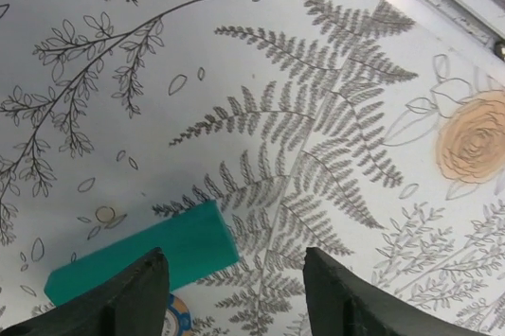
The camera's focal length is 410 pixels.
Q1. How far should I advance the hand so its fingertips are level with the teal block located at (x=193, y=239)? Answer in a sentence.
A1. The approach depth from the fingertips to the teal block located at (x=193, y=239) is about 1.0 centimetres.

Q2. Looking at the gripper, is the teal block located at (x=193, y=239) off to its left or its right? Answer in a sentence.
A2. The teal block located at (x=193, y=239) is positioned to the gripper's left.

